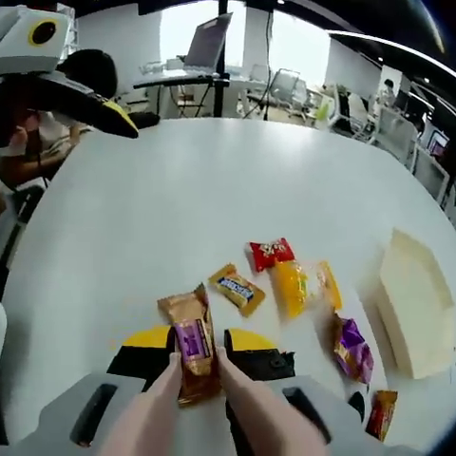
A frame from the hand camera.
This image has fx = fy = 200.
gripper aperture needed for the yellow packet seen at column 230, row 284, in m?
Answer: 0.020 m
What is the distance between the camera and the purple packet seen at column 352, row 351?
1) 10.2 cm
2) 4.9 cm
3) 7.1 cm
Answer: 1)
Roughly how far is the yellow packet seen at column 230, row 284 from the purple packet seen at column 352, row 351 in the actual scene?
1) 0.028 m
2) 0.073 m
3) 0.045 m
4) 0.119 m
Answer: 4)
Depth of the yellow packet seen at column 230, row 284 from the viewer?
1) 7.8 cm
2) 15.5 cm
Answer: 2)
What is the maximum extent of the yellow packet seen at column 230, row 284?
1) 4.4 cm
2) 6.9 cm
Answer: 1)
